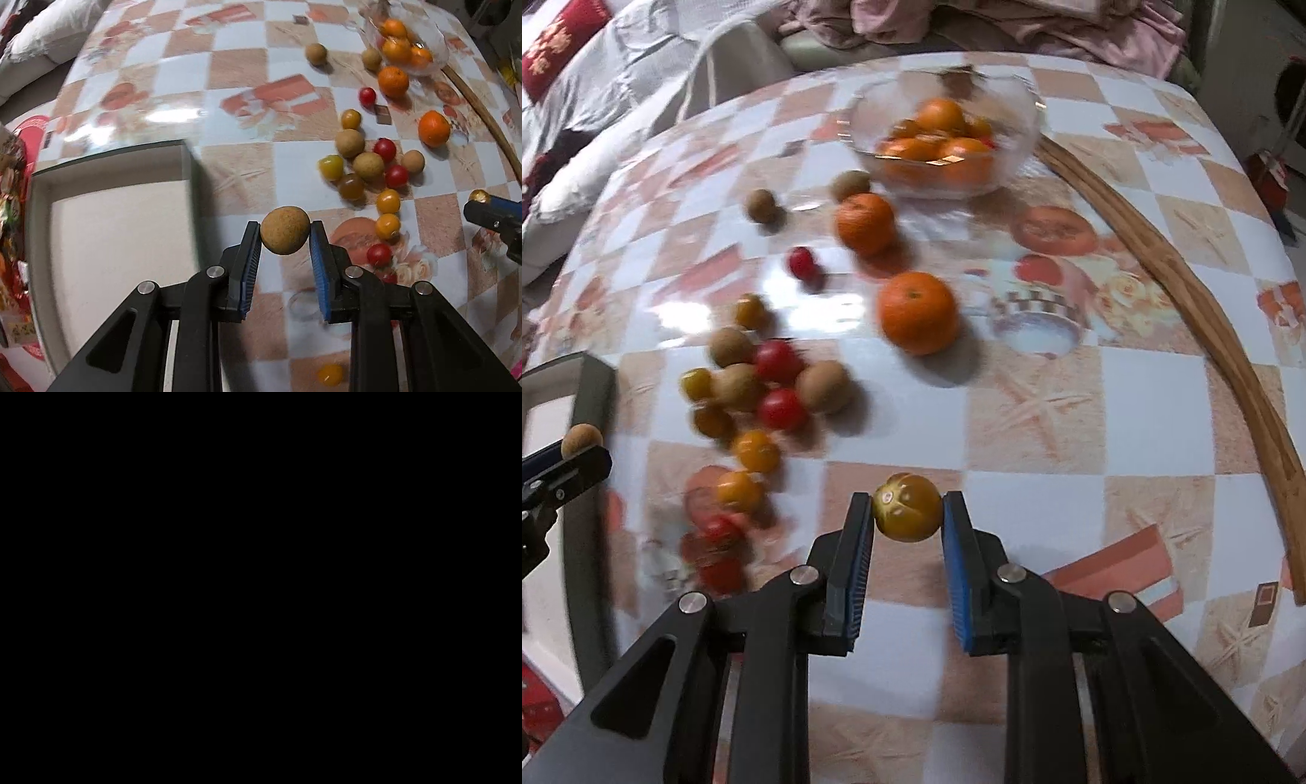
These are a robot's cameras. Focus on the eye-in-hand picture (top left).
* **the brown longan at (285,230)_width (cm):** 2.5
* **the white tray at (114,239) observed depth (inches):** 6.2
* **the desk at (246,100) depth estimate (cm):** 22.0
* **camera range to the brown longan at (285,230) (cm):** 11.0
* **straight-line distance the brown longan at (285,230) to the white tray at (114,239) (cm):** 16.3
